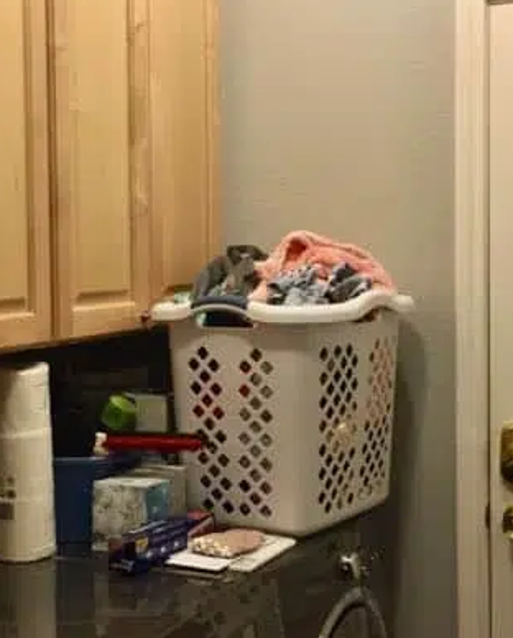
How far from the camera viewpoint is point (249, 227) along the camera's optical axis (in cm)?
288

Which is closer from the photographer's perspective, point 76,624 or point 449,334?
point 76,624

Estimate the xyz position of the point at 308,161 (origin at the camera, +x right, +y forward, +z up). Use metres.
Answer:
(0.11, 2.81, 0.34)

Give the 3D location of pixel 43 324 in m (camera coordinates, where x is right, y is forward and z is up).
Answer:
(-0.36, 2.14, -0.01)

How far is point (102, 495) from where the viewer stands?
219 centimetres

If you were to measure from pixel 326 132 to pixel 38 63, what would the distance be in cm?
86

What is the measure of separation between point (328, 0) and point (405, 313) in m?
0.70

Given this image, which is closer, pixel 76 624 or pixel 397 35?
pixel 76 624

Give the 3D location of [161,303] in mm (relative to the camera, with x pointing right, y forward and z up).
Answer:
(-186, 2500, 31)

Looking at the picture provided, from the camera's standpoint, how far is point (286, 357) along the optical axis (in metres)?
2.27

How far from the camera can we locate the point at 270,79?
2.84 metres

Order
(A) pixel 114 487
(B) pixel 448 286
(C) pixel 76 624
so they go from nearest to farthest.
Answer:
1. (C) pixel 76 624
2. (A) pixel 114 487
3. (B) pixel 448 286

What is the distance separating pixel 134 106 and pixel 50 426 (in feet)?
2.15

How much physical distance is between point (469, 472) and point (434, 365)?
237 mm

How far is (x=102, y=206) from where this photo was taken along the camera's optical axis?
2.32 meters

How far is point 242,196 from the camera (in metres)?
2.88

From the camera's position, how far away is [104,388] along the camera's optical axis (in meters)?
2.54

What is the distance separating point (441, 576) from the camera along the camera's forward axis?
9.02ft

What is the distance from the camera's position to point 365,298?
7.70ft

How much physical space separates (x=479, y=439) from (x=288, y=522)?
0.57 metres

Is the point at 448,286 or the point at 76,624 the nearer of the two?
the point at 76,624

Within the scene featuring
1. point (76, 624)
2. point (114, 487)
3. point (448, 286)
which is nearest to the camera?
point (76, 624)

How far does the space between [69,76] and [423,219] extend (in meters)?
0.89
